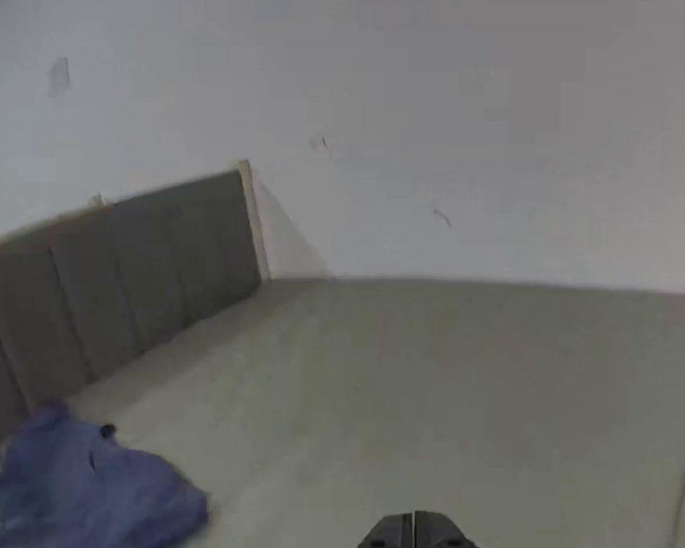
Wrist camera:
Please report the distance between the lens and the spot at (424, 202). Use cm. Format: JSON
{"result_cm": 110.9}

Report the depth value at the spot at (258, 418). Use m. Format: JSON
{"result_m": 0.645}

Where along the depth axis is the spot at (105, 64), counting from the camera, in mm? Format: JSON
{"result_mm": 1565}

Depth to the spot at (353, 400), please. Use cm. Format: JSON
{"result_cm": 65.4}

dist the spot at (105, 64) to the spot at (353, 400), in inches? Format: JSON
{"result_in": 67.2}

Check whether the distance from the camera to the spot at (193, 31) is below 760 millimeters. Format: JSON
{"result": false}

